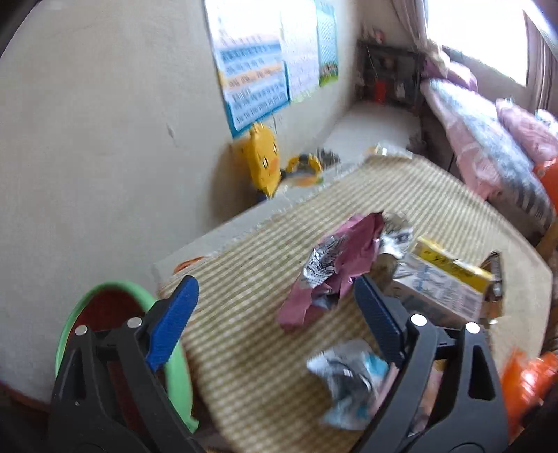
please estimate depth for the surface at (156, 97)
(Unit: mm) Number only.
353
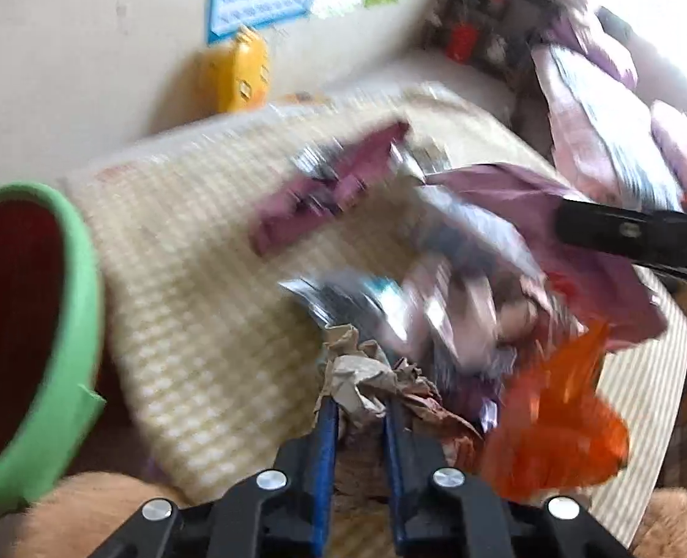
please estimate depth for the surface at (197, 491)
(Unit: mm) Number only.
163
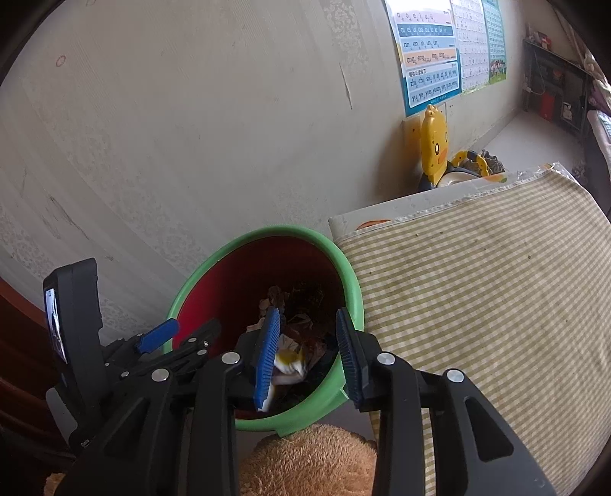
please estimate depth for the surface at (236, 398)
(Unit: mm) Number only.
63
